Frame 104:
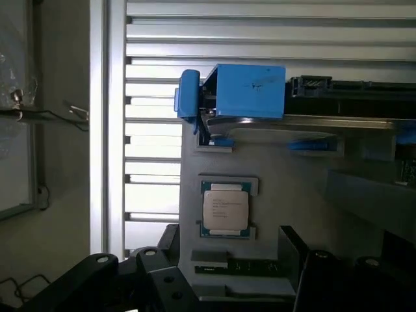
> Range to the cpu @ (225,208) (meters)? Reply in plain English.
In camera coordinates, the cpu @ (225,208) has a depth of 0.240 metres.
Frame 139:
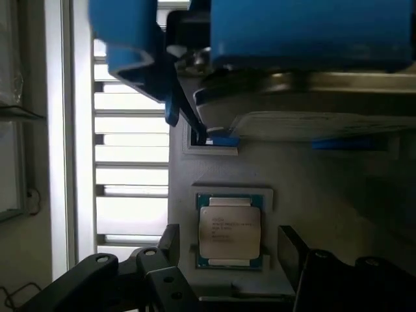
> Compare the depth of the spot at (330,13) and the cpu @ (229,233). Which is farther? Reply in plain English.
Of the spot at (330,13) and the cpu @ (229,233), the more remote from the camera is the cpu @ (229,233).
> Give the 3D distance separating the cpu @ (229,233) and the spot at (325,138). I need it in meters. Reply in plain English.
Measured in 3D, the distance from the cpu @ (229,233) to the spot at (325,138) is 0.088 metres.
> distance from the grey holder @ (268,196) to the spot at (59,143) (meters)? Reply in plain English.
From the grey holder @ (268,196) to the spot at (59,143) it is 0.163 metres.
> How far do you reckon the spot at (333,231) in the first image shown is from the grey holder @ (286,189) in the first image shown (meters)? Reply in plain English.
The direct distance between the spot at (333,231) in the first image shown and the grey holder @ (286,189) in the first image shown works out to 0.063 metres.
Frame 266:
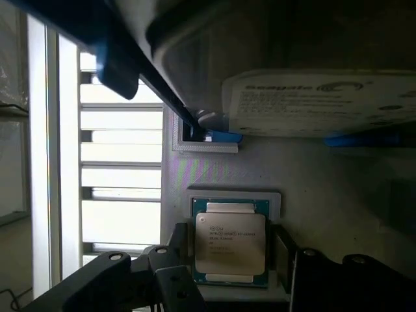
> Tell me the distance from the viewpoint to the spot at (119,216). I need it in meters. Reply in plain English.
The spot at (119,216) appears at a camera distance of 0.179 metres.
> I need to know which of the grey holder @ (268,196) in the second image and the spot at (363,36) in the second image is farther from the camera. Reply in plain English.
Checking the grey holder @ (268,196) in the second image against the spot at (363,36) in the second image, the farther from the camera turns out to be the grey holder @ (268,196) in the second image.
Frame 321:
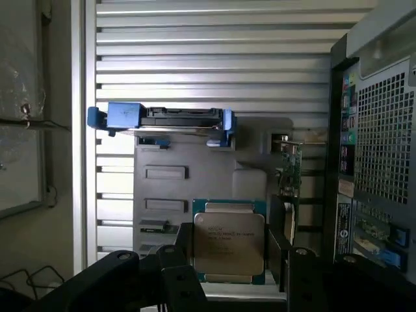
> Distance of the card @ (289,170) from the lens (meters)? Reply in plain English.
The card @ (289,170) lies at roughly 0.292 metres from the camera.
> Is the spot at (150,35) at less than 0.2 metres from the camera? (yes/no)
no
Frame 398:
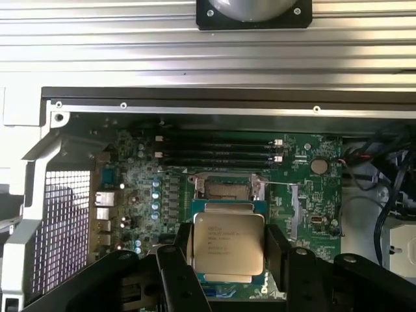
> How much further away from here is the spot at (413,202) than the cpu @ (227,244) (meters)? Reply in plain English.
The distance from the camera to the spot at (413,202) minus the distance to the cpu @ (227,244) comes out to 0.165 metres.
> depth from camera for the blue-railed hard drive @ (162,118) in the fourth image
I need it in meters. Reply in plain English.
Seen from the camera, the blue-railed hard drive @ (162,118) in the fourth image lies at a depth of 0.207 metres.
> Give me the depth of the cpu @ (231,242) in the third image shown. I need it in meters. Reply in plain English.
The z-distance from the camera to the cpu @ (231,242) in the third image shown is 0.151 metres.
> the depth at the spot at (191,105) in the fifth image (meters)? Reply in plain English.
The distance between the lens and the spot at (191,105) in the fifth image is 0.186 metres.
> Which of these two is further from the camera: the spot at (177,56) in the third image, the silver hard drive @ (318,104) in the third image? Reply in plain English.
Checking the spot at (177,56) in the third image against the silver hard drive @ (318,104) in the third image, the farther from the camera turns out to be the silver hard drive @ (318,104) in the third image.
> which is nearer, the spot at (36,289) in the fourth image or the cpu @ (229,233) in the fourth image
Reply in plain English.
For the spot at (36,289) in the fourth image versus the cpu @ (229,233) in the fourth image, closer to the camera is the cpu @ (229,233) in the fourth image.
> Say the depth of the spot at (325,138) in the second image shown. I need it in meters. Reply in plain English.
The z-distance from the camera to the spot at (325,138) in the second image shown is 0.155 metres.
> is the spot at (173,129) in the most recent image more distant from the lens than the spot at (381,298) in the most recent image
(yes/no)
yes
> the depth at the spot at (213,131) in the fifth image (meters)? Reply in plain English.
The image puts the spot at (213,131) in the fifth image at a depth of 0.333 metres.
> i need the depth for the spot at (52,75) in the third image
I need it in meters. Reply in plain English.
Along the camera's viewing axis, the spot at (52,75) in the third image is 0.179 metres out.
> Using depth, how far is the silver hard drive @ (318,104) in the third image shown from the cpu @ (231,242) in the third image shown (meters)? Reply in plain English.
The distance from the silver hard drive @ (318,104) in the third image shown to the cpu @ (231,242) in the third image shown is 0.107 metres.
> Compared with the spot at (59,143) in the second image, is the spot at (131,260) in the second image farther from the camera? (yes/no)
no
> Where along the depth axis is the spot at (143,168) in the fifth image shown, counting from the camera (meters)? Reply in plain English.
Seen from the camera, the spot at (143,168) in the fifth image shown lies at a depth of 0.339 metres.
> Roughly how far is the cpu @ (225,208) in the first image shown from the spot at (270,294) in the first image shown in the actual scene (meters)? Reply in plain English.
Straight-line distance, the cpu @ (225,208) in the first image shown to the spot at (270,294) in the first image shown: 0.101 metres.
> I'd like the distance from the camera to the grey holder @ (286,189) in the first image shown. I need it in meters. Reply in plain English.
The z-distance from the camera to the grey holder @ (286,189) in the first image shown is 0.251 metres.
